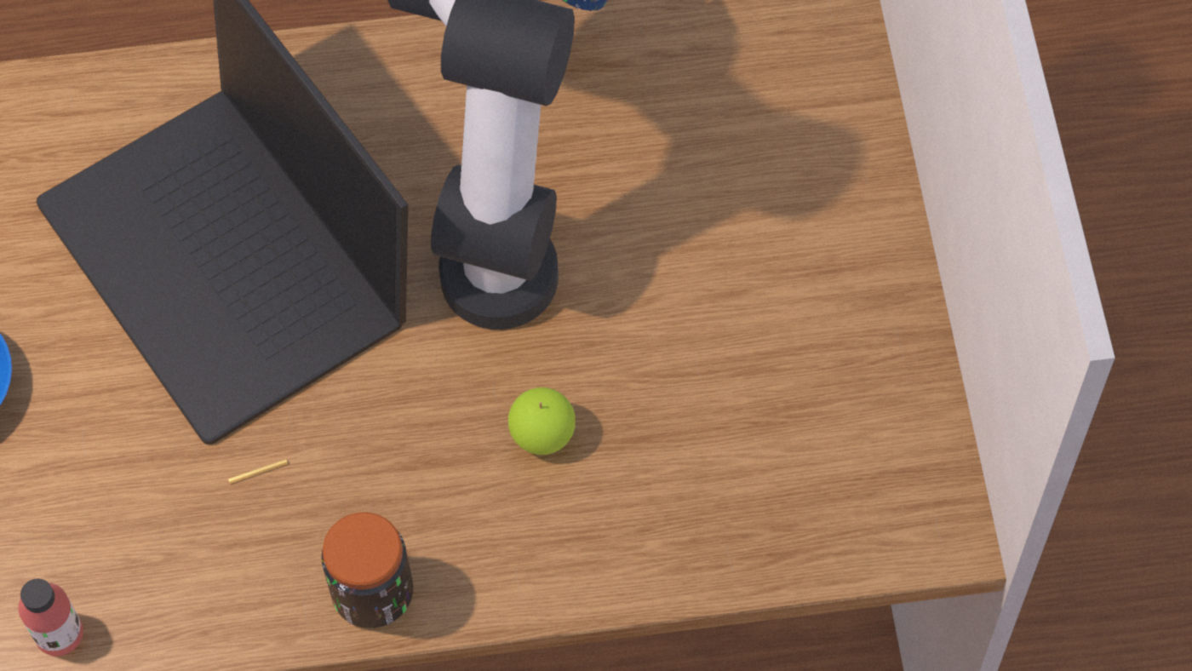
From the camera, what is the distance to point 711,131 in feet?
8.890

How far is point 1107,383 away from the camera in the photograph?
3.371 m

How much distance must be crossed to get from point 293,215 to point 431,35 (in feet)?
0.898

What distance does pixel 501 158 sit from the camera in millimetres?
2420

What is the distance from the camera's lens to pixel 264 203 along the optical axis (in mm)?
2660

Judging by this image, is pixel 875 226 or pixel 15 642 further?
pixel 875 226

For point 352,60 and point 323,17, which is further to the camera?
point 323,17

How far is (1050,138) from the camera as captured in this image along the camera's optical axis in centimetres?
212.1

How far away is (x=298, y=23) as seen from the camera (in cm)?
365.7

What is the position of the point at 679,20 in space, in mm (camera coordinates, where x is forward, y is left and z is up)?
(2777, -92, 347)

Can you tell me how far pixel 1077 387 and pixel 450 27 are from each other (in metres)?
0.674

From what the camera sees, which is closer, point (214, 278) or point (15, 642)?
point (15, 642)

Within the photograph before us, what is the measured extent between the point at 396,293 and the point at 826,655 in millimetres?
931

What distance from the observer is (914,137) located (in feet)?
8.790

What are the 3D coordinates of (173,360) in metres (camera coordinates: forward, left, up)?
(2.576, 0.433, -0.026)

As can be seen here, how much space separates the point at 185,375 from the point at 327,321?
15.5 centimetres

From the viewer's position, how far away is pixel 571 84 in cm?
274.0
